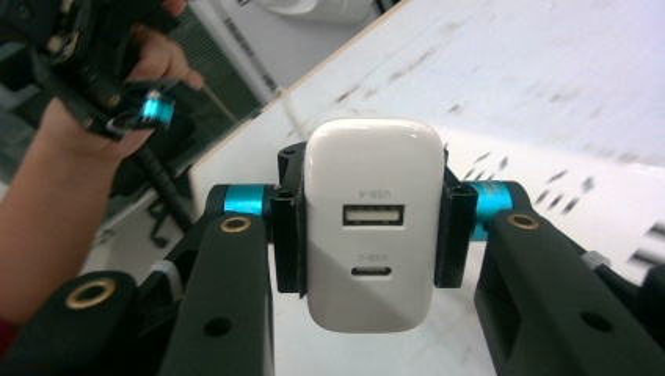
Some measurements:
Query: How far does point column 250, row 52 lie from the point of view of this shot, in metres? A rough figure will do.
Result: Roughly 2.08 m.
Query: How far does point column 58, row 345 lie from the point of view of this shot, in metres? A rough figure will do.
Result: Roughly 0.05 m.
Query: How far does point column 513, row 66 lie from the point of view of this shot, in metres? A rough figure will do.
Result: Roughly 0.29 m.
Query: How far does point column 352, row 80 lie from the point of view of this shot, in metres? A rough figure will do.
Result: Roughly 0.45 m.
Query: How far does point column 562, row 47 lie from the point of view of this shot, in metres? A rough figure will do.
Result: Roughly 0.28 m.
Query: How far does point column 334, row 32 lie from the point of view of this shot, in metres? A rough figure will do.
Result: Roughly 2.12 m.
